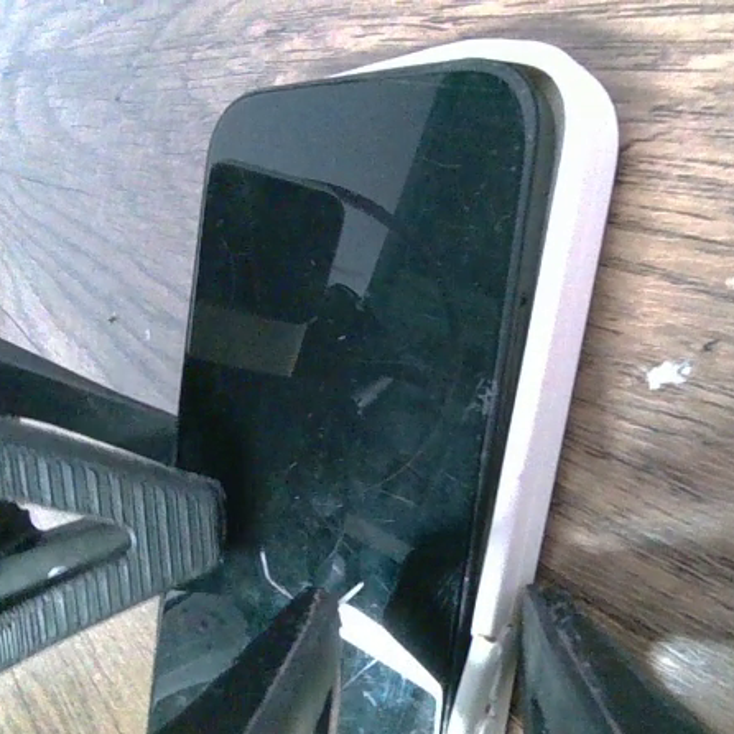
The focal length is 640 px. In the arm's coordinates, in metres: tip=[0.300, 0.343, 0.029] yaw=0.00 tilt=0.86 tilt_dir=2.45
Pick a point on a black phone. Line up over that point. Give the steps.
Black phone: pixel (369, 246)
Where the gripper would land: (430, 626)
Error right in the picture: about -0.009 m
Error up in the picture: about 0.059 m
Picture right, in the arm's axes = (cos(yaw), sin(yaw)) = (cos(0.00), sin(0.00)) = (1.000, 0.000)
Picture up, in the arm's axes = (-sin(yaw), cos(yaw)) = (0.000, 1.000)
Move = error right * picture right + error up * picture up = -0.009 * (1.000, 0.000) + 0.059 * (0.000, 1.000) = (-0.009, 0.059) m
Goal = tip + move = (0.300, 0.343) + (-0.009, 0.059) = (0.291, 0.402) m
Length of the move = sqrt((-0.009)^2 + 0.059^2) = 0.060 m
Lined up before the move (within 0.02 m)? 0.060 >= 0.02, so no
